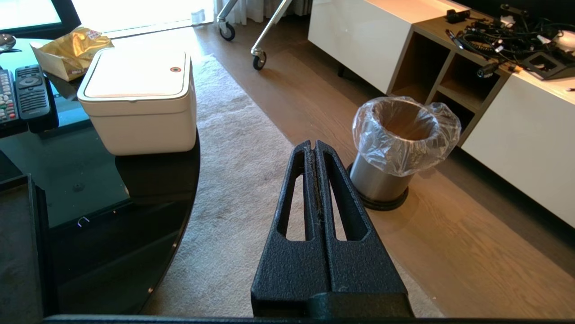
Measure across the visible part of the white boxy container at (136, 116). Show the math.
Actual size: about 16.6 cm
Opposite edges: (136, 51), (136, 154)
Size in pixels = 154 - 51 = 103 px
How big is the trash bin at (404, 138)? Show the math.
Actual size: about 36.0 cm
Opposite edges: (398, 206), (409, 97)
Size in pixels = sqrt((409 - 398)^2 + (206 - 97)^2) = 110 px
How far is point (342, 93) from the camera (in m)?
1.48
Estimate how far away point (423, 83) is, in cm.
129.8
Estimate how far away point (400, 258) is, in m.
0.88
